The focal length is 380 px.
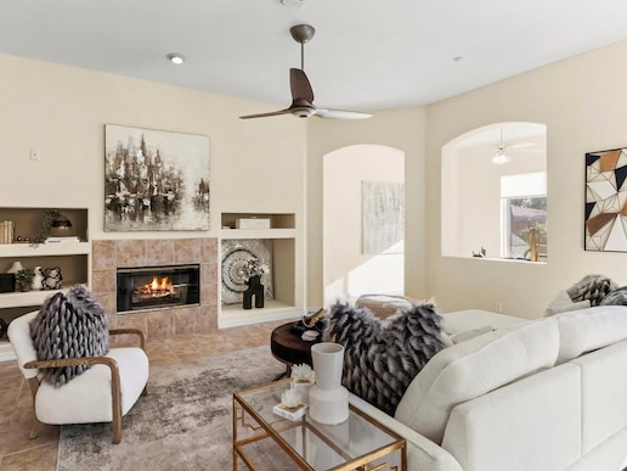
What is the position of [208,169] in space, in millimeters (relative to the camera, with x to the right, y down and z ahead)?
(-1355, -841, 4736)

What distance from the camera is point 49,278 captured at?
387 centimetres

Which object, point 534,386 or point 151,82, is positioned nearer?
point 534,386

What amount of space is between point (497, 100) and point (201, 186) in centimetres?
378

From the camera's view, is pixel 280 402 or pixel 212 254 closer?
pixel 280 402

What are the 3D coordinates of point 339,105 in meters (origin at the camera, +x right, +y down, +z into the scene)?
(0.36, -1.86, 5.41)

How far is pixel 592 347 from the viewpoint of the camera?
2014mm

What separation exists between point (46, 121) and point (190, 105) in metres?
1.59

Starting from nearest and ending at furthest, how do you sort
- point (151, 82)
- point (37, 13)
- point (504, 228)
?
point (37, 13) < point (151, 82) < point (504, 228)

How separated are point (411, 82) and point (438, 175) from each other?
1.42 metres

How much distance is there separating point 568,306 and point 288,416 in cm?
229

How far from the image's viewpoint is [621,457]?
209cm

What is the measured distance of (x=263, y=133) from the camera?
5.21 m

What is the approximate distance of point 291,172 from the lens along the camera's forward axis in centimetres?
546

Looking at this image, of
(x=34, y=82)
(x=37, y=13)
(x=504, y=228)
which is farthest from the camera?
(x=504, y=228)

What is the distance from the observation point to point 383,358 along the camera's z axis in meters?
1.64

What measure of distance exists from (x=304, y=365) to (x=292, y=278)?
11.9 feet

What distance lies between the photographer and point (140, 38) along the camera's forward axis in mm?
3331

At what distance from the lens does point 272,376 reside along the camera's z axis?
336cm

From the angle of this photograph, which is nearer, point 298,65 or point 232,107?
point 298,65

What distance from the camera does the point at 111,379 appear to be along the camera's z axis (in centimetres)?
229

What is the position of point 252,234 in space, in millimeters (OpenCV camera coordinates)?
(-862, -19, 5184)

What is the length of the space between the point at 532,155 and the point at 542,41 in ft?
10.5
